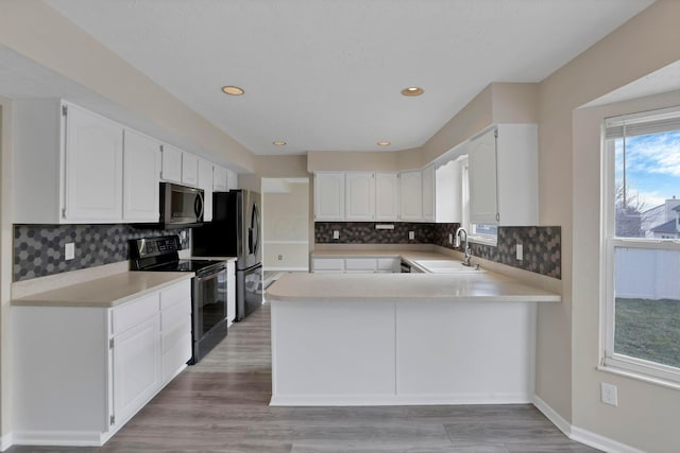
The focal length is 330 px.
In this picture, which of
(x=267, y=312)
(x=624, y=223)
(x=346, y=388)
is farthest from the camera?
(x=267, y=312)

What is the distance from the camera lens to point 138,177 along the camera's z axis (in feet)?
8.60

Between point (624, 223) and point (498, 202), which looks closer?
point (624, 223)

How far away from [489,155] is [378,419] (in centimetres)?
201

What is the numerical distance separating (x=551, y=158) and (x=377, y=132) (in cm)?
184

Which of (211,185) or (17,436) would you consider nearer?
(17,436)

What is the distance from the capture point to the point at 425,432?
6.68ft

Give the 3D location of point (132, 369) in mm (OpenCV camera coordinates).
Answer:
(-1364, 942, 2152)

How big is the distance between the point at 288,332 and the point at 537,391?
5.90 ft

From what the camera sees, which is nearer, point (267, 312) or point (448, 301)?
point (448, 301)

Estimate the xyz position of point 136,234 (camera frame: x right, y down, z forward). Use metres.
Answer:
(-1.93, 0.08, 3.12)

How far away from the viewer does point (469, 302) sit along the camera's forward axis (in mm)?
2209

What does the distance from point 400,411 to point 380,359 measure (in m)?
0.36

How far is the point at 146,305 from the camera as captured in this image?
90.4 inches

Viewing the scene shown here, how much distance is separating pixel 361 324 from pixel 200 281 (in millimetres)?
1715

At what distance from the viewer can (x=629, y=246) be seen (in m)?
1.86

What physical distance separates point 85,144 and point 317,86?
61.7 inches

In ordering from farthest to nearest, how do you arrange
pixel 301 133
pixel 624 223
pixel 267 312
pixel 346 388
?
1. pixel 267 312
2. pixel 301 133
3. pixel 346 388
4. pixel 624 223

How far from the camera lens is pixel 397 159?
4.65m

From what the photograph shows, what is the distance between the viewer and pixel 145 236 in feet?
10.6

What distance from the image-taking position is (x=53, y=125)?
6.31 ft

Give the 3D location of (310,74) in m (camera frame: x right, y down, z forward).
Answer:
(-0.19, -1.01, 2.17)

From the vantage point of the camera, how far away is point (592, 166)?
6.36 ft
